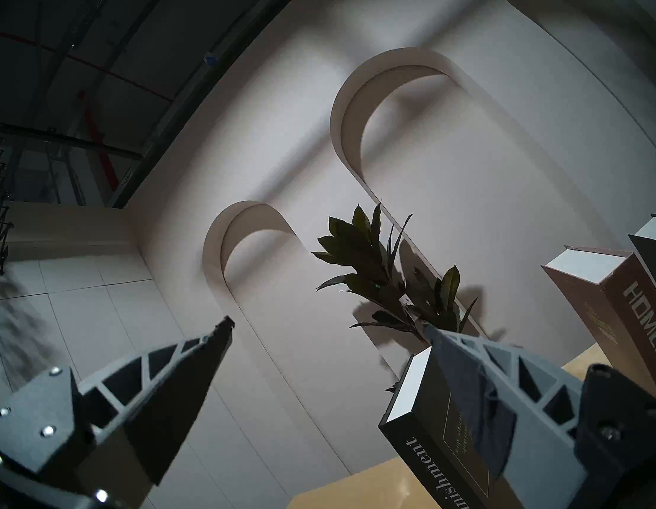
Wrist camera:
How far is the spot at pixel (541, 93) from me, looking through this camera? Tell me briefly.
Answer: Seen from the camera, the spot at pixel (541, 93) lies at a depth of 3.9 feet.
What is the depth value of the arched wall at (475, 208)? Tell me briefly.
Answer: The camera sees the arched wall at (475, 208) at a depth of 5.0 feet.
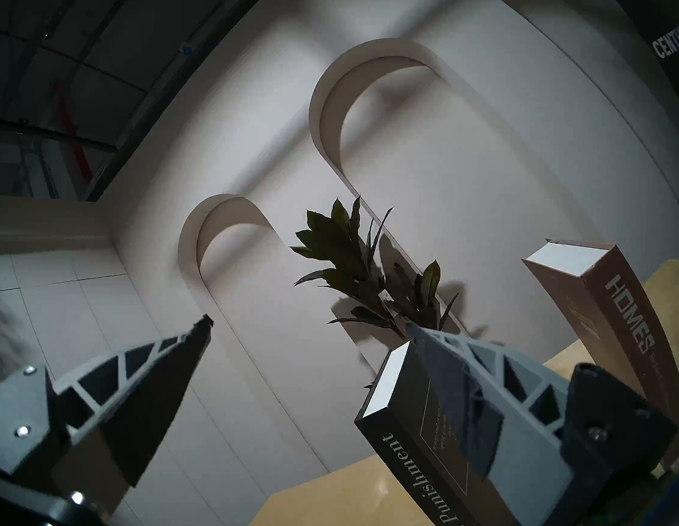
How far is the black book at (416, 432) from me, looking through this camera? Tell me briefly.
Answer: Seen from the camera, the black book at (416, 432) lies at a depth of 0.8 feet.
What is the depth value of the spot at pixel (427, 451)? Tell me briefly.
Answer: The camera sees the spot at pixel (427, 451) at a depth of 0.8 feet.
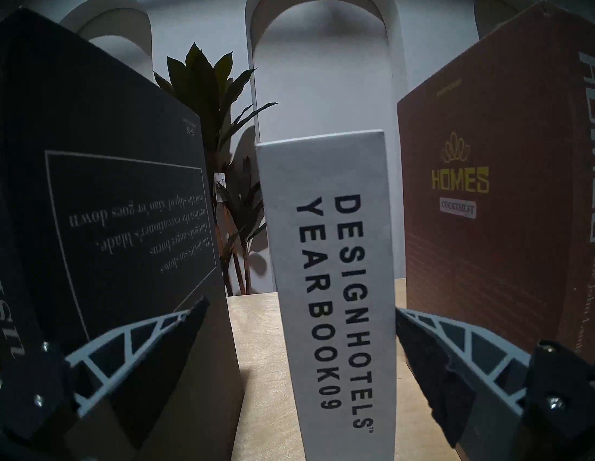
How far is the white book at (329, 270) from me, looking through this camera? Tell me briefly.
Answer: Seen from the camera, the white book at (329, 270) lies at a depth of 0.3 feet.
What is the depth value of the spot at pixel (444, 76)? Tell me briefly.
Answer: The camera sees the spot at pixel (444, 76) at a depth of 0.5 feet.
